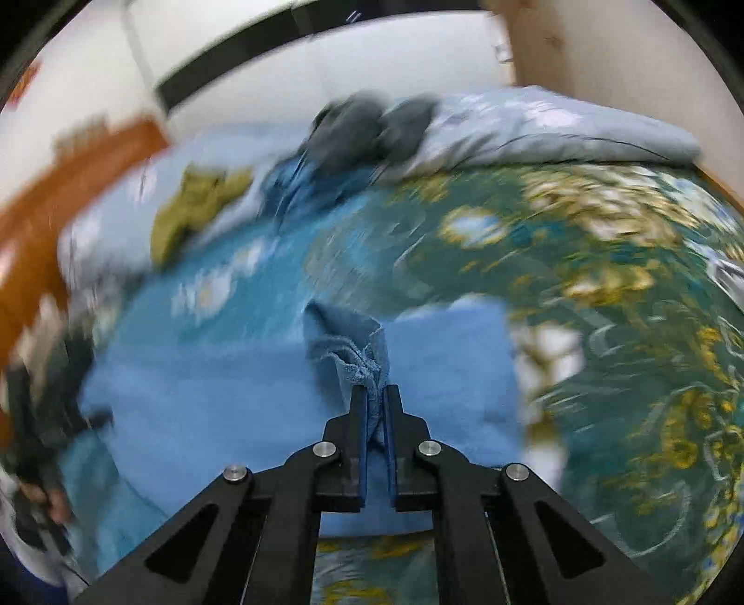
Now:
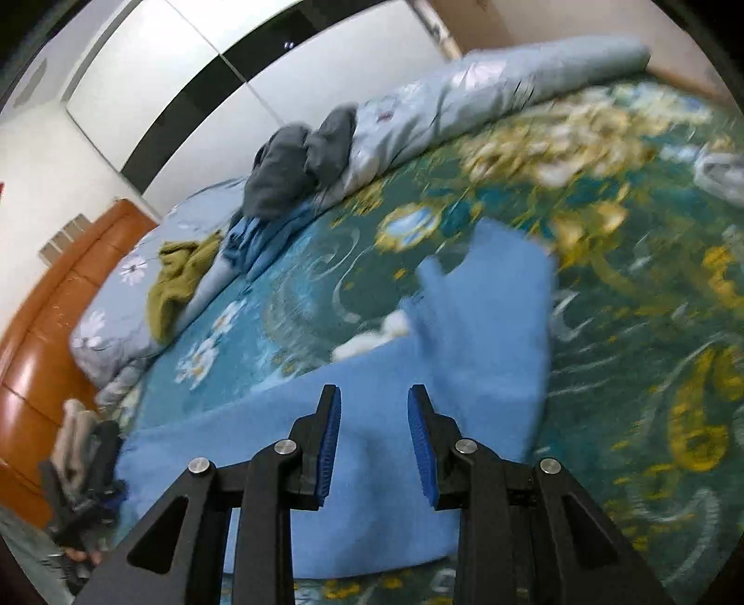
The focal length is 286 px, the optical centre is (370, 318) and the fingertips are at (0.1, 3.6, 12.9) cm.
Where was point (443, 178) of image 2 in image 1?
[506, 197]
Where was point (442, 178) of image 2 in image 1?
[505, 197]
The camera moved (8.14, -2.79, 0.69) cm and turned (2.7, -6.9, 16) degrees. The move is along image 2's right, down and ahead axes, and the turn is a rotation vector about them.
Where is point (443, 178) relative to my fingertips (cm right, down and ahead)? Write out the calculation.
Same point in image 1: (506, 197)
Lens distortion: too large to triangulate
Estimated depth ≈ 29.3 cm
Right of the camera ≈ 8.5 cm
Down from the camera ≈ -16.1 cm
Offset = (right, down, depth) − fingertips = (8.5, -16.1, 29.3) − (0.1, 3.6, 12.9) = (8.4, -19.7, 16.4) cm
Between the fingers? no
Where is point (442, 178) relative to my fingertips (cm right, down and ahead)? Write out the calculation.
Same point in image 1: (505, 197)
Lens distortion: too large to triangulate
Estimated depth ≈ 29.4 cm
Right of the camera ≈ 8.3 cm
Down from the camera ≈ -16.1 cm
Offset = (right, down, depth) − fingertips = (8.3, -16.1, 29.4) − (0.1, 3.6, 12.9) = (8.2, -19.7, 16.5) cm
Between the fingers? no
